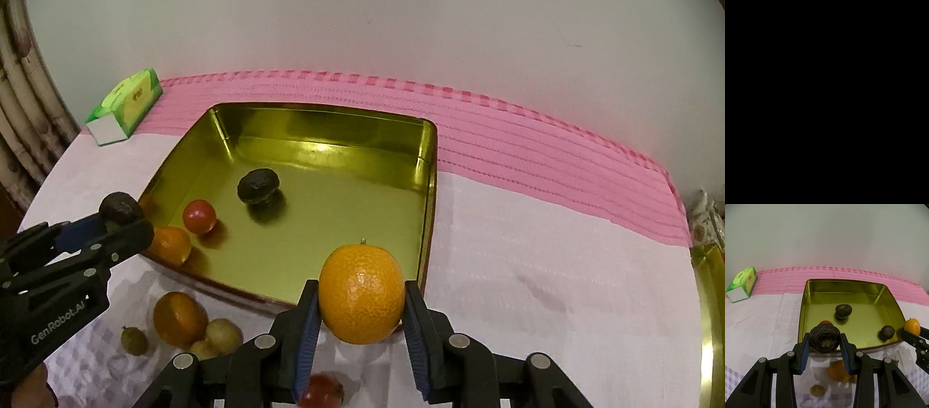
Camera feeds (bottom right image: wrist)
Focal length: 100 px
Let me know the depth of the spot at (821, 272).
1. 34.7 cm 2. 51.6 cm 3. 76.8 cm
1

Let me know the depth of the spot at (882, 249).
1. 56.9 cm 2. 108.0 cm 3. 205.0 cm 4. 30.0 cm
4

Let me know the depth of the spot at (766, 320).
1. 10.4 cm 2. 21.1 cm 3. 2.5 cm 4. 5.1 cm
2

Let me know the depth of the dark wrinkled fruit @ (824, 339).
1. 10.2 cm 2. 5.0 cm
1

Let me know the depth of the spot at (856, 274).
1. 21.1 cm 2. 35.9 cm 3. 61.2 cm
2

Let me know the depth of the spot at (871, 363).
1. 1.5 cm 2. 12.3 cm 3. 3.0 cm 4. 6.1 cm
4

